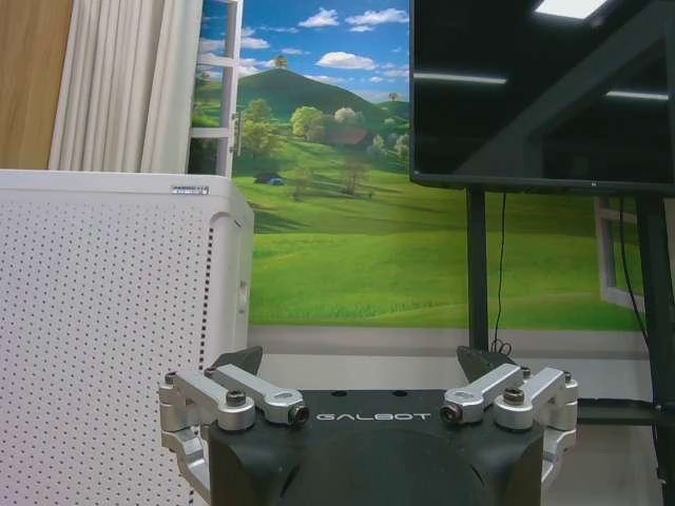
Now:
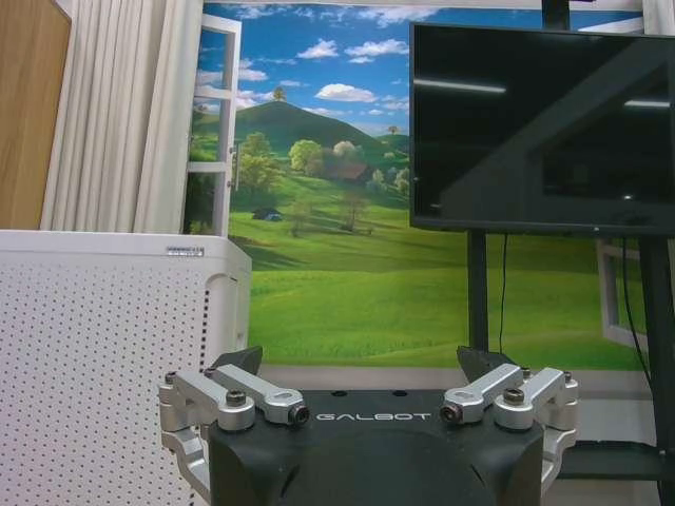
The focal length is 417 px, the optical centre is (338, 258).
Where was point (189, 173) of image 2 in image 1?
[192, 138]
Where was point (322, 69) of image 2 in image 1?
[323, 37]
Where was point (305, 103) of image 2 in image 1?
[306, 71]
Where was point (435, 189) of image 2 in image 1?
[434, 145]
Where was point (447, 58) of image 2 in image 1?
[447, 18]
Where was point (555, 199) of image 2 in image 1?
[553, 156]
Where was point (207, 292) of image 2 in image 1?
[211, 229]
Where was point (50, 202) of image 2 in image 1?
[54, 162]
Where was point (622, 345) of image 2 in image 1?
[620, 306]
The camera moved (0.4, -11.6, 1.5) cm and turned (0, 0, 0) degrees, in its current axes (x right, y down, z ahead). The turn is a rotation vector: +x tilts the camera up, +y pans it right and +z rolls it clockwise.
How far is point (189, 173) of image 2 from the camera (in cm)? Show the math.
In image 1: (192, 138)
Lens distortion: small
With the camera's turn undone = (192, 138) rotated by (0, 0, 0) degrees = (192, 138)
Parallax in y = 138 - 173 = -35 px
Pixels from centre = 138 - 258 = -120 px
Depth = (focal length × move down - pixels from centre × move ahead) / parallax = (417 × (-11.6) - (-120) × 1.5) / (-35) = (-4837.2 - (-180)) / (-35) = -4657.2 / (-35) = 133.1 cm
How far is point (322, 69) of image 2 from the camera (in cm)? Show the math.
In image 1: (323, 37)
Lens distortion: small
With the camera's turn undone = (323, 37) rotated by (0, 0, 0) degrees = (323, 37)
Parallax in y = 37 - 69 = -32 px
Pixels from centre = 37 - 258 = -221 px
Depth = (focal length × move down - pixels from centre × move ahead) / parallax = (417 × (-11.6) - (-221) × 1.5) / (-32) = (-4837.2 - (-331.5)) / (-32) = -4505.7 / (-32) = 140.8 cm
